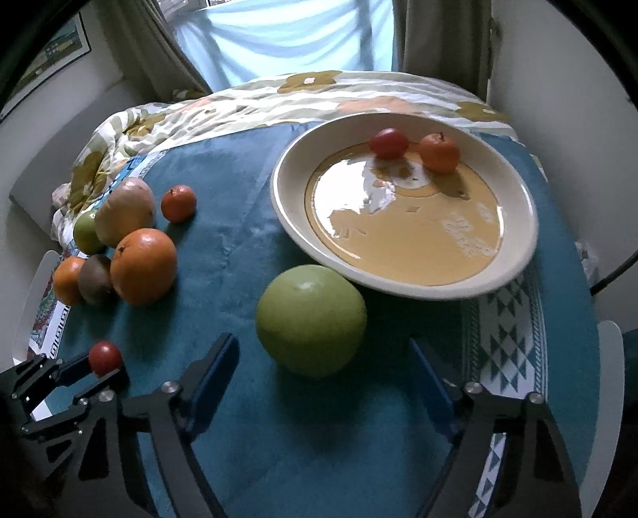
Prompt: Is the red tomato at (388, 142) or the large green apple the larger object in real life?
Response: the large green apple

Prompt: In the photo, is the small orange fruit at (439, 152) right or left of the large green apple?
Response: right

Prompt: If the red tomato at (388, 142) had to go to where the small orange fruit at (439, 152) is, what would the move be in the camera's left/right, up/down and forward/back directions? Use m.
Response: 0.039 m to the right, then 0.014 m down, then 0.018 m back

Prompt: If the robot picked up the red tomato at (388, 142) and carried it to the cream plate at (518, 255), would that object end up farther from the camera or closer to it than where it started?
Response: closer

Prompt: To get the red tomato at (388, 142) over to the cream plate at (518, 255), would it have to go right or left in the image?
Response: right

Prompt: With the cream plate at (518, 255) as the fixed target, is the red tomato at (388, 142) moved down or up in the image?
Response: down

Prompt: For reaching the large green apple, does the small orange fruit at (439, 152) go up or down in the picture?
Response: down

